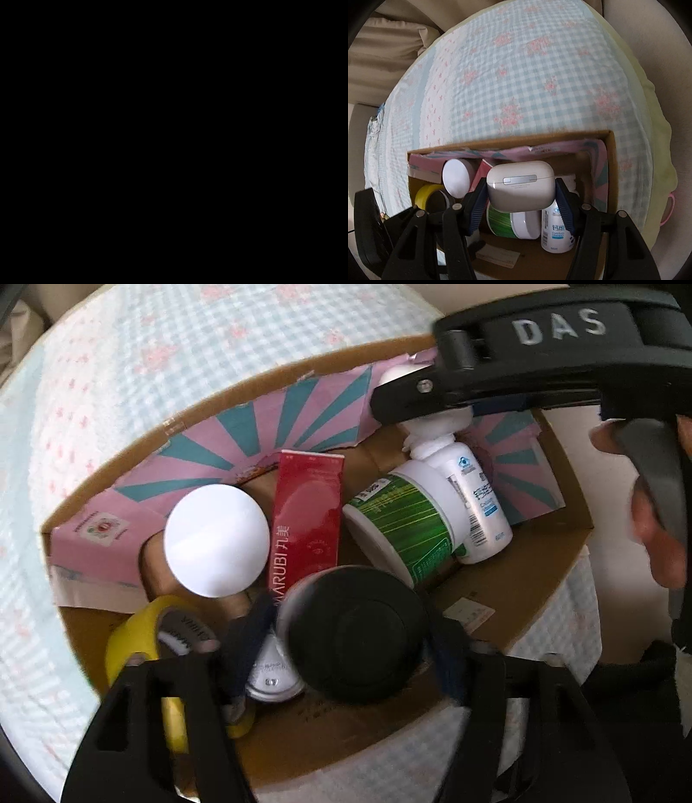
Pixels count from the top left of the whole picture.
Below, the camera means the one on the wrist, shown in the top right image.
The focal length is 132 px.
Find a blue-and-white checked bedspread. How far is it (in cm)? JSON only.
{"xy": [520, 75], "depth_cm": 20.8}
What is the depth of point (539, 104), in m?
0.194
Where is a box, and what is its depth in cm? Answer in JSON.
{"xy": [612, 172], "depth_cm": 7.6}
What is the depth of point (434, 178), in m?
0.228
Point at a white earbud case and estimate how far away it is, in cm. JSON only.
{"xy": [520, 185], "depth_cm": 10.3}
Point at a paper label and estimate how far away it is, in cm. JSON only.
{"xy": [498, 256], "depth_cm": 13.4}
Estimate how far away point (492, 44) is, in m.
0.240
